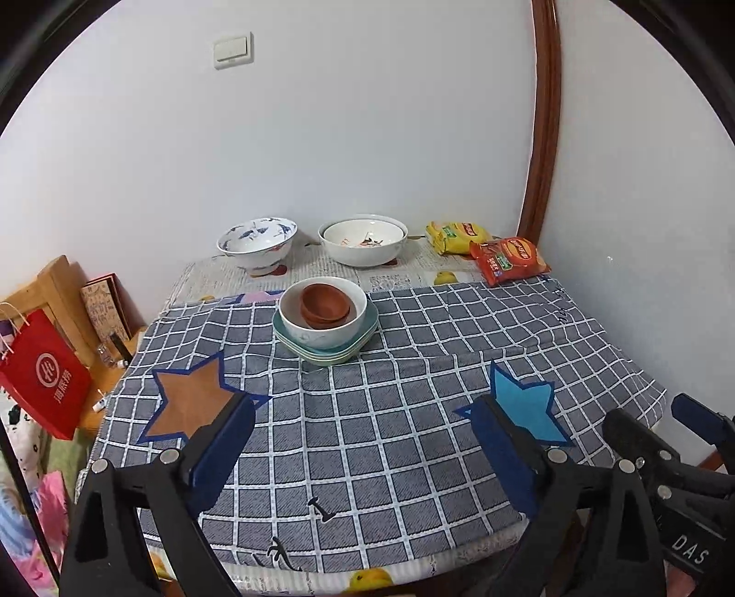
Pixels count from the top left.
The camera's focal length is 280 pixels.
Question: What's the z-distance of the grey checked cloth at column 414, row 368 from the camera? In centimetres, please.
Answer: roughly 37.1 centimetres

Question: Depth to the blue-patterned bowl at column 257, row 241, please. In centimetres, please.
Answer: roughly 63.1 centimetres

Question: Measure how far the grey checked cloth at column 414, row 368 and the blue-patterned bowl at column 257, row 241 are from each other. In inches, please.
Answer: roughly 19.1 inches

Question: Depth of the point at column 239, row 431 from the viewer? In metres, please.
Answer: roughly 0.095 metres

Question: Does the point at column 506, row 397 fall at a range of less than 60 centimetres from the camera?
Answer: yep

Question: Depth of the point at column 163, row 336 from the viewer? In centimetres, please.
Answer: roughly 42.1 centimetres

